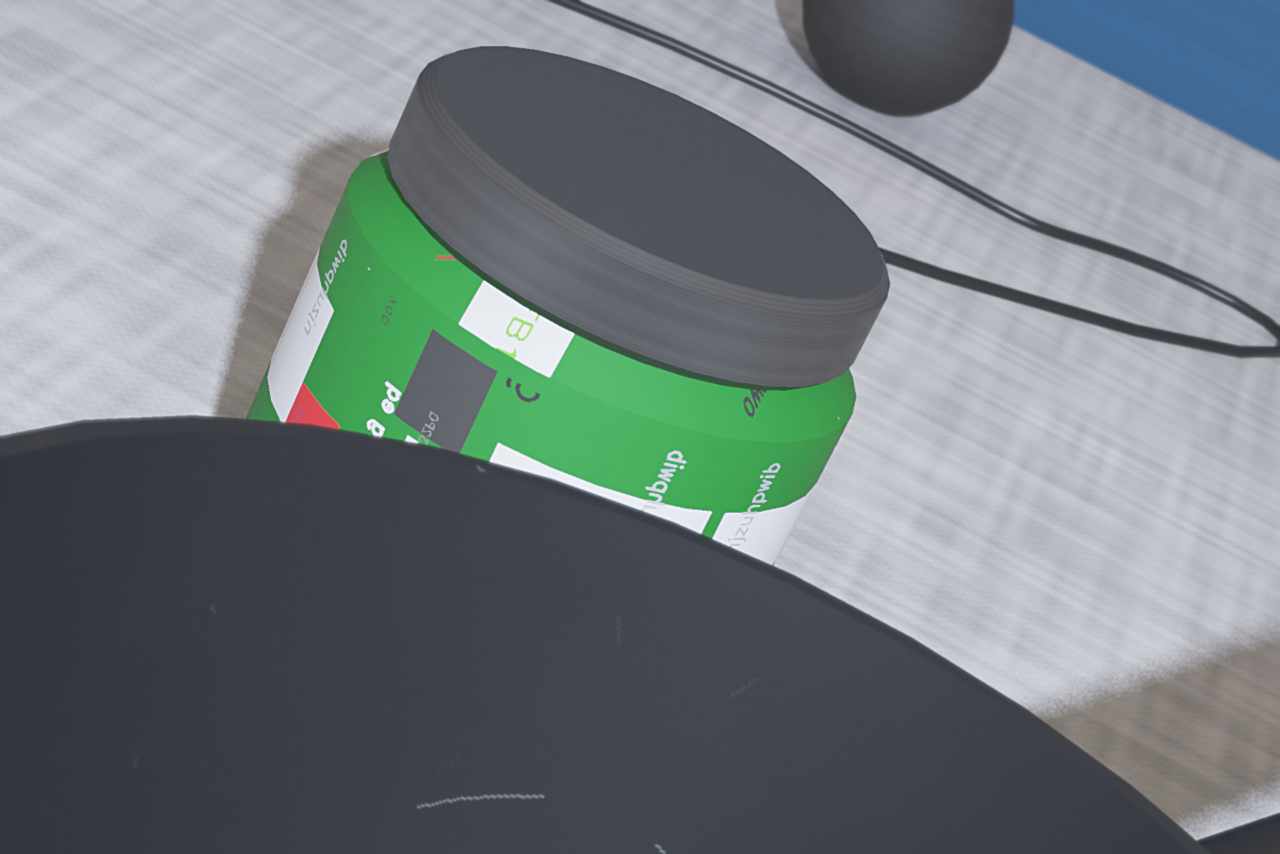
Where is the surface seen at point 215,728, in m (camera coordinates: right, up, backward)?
(-0.047, -0.033, -0.361)

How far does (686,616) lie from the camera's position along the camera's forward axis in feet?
1.20

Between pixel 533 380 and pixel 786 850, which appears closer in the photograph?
pixel 786 850

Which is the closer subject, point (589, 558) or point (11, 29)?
point (589, 558)

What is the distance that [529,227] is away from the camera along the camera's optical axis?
434 millimetres

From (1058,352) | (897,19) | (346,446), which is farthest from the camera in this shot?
(897,19)

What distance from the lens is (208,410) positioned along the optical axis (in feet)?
1.84

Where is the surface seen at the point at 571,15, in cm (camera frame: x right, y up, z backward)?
(-1.8, 10.6, -84.1)

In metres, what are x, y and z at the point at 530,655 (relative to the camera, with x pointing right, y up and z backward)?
(-0.012, -0.026, -0.368)

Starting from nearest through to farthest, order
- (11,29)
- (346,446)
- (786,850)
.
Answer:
1. (346,446)
2. (786,850)
3. (11,29)

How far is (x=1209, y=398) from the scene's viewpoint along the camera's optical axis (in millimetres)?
792

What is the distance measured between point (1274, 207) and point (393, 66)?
330 millimetres

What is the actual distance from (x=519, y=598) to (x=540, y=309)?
0.08m

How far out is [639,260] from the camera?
43.2 centimetres

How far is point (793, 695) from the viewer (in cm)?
36.8

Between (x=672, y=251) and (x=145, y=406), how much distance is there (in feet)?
0.48

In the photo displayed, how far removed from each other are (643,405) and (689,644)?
75mm

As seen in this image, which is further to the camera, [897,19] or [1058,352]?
[897,19]

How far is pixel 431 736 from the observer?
371mm

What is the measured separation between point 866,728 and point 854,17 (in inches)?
19.89

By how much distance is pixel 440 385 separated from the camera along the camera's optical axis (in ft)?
1.45

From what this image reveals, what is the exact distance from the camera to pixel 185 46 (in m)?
0.70

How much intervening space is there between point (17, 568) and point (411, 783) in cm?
6.5
